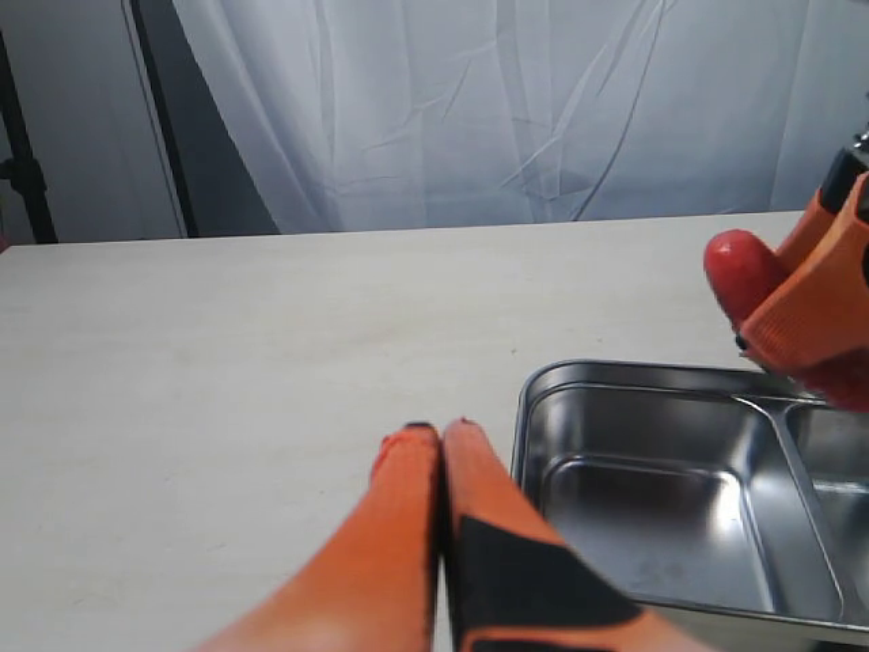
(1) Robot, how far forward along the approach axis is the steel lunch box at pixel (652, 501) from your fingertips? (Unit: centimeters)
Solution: Roughly 20.7 centimeters.
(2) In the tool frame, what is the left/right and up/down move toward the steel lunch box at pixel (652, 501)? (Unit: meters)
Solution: You'd move 0.120 meters to the right and 0.165 meters down.
